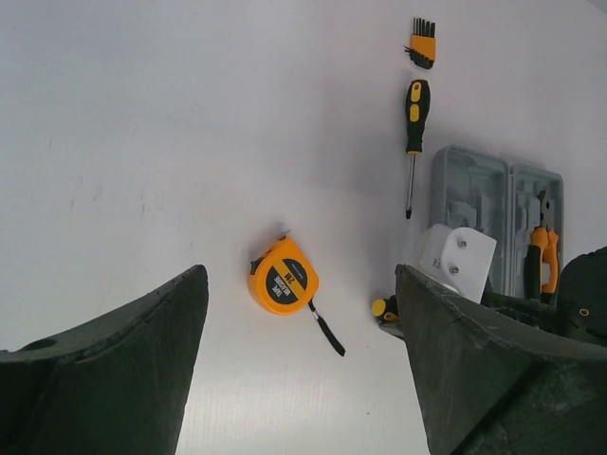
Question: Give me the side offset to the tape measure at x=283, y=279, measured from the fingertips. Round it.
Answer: 2 cm to the left

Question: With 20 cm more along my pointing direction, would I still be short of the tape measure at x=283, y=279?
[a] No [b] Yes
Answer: a

